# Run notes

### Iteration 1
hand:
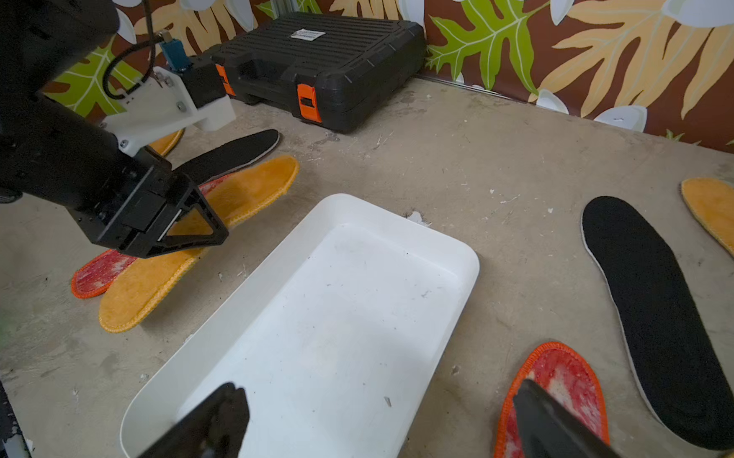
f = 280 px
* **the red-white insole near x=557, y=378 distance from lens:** 22.2 centimetres
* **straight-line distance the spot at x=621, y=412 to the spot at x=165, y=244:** 38.2 centimetres
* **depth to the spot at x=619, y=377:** 22.6 centimetres
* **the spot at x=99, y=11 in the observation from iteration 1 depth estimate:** 14.5 centimetres
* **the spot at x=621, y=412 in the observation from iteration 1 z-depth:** 21.1 centimetres

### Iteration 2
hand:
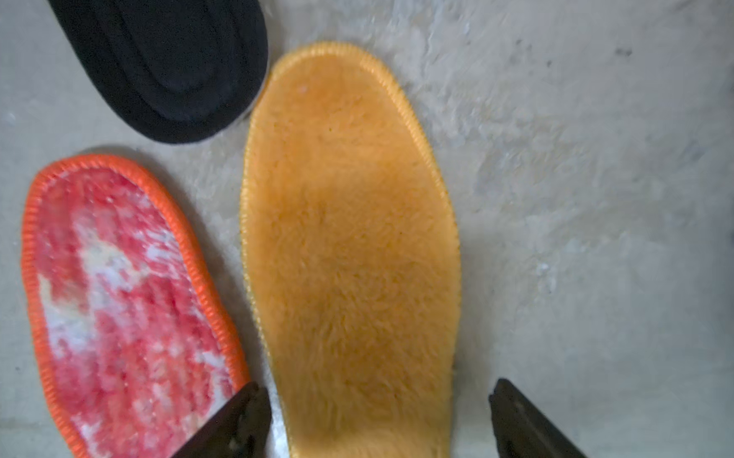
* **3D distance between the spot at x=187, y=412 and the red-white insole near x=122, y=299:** 4.6 centimetres
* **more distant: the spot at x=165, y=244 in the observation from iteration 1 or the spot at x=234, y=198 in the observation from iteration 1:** the spot at x=234, y=198 in the observation from iteration 1
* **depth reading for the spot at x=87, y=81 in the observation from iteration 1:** 52.9 centimetres
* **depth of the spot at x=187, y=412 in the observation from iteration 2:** 10.5 centimetres
